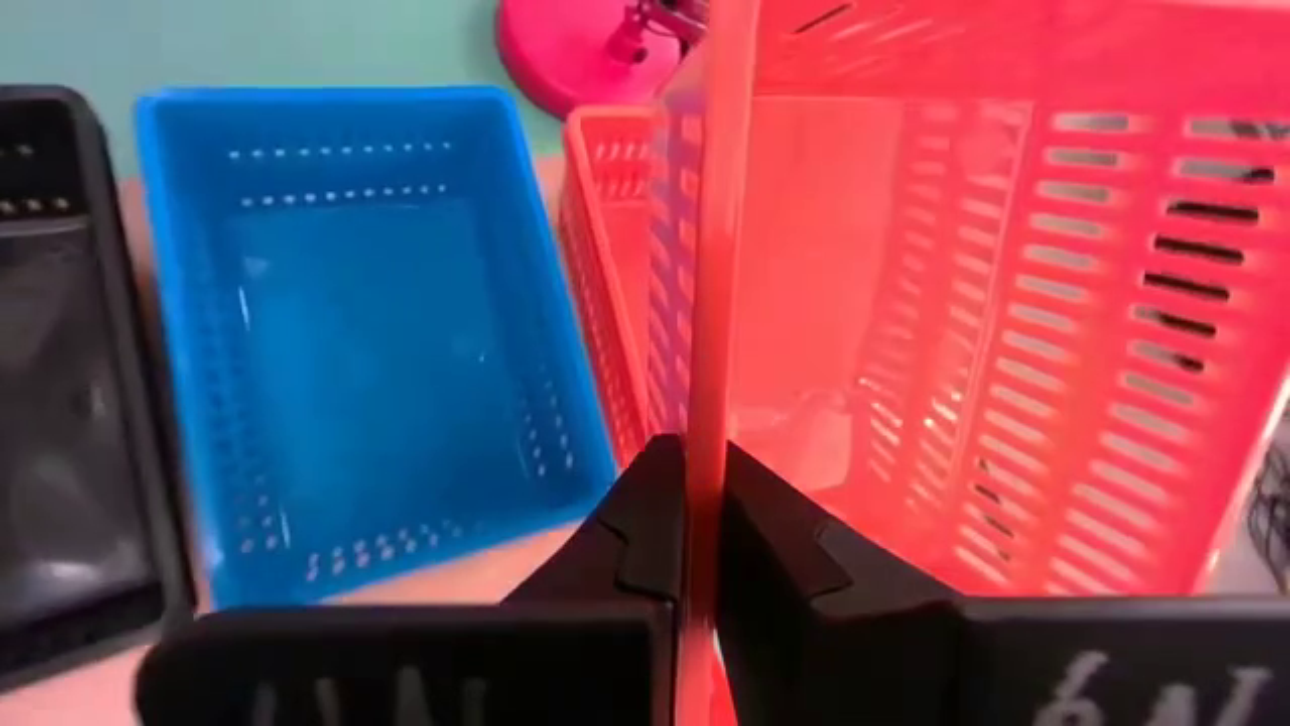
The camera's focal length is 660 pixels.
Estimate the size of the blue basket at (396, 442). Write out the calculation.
True size ≈ 16.1 cm
Edges: (322, 88), (419, 563)
Apparent size = √((419 - 322)² + (563 - 88)²) = 485 px
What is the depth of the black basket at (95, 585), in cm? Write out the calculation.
True size ≈ 16.6 cm
Edges: (96, 124), (96, 656)
Apparent size = 656 - 124 = 532 px
Distance = focal length · true size / apparent size = 660 · 16.6 / 532 = 20.6 cm
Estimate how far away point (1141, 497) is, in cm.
17.4
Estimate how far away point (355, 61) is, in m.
0.452
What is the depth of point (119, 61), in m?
0.393
